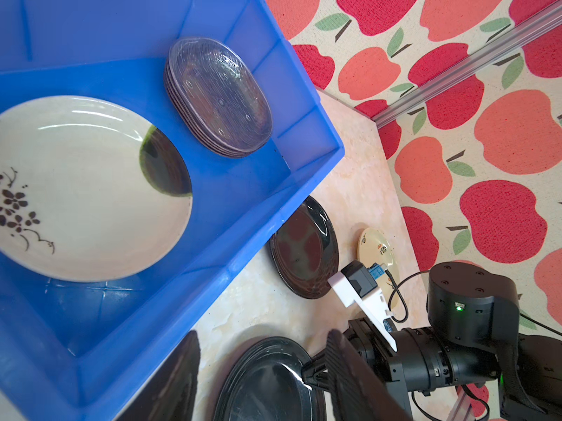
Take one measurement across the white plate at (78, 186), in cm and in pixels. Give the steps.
Real size ≈ 14.6 cm
Edges: (61, 280), (93, 98)
Apparent size = √((93 − 61)² + (280 − 98)²) = 185 px
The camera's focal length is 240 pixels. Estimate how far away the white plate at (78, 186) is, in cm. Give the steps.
Depth = focal length × real size ÷ apparent size = 240 × 14.6 ÷ 185 = 18.9 cm
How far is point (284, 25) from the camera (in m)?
0.447
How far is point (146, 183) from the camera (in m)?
0.234
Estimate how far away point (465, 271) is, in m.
0.255
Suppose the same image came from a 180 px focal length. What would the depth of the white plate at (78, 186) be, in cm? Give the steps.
Depth = focal length × real size ÷ apparent size = 180 × 14.6 ÷ 185 = 14.2 cm
